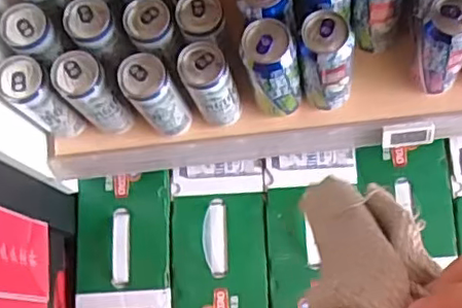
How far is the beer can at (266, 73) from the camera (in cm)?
77.0
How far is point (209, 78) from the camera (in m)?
0.755
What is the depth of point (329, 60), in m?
0.750
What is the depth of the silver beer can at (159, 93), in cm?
78.3
